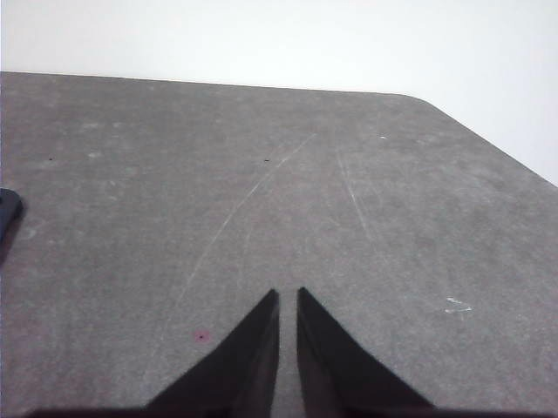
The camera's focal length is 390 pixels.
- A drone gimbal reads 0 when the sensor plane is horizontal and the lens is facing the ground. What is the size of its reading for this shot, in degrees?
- 57°.
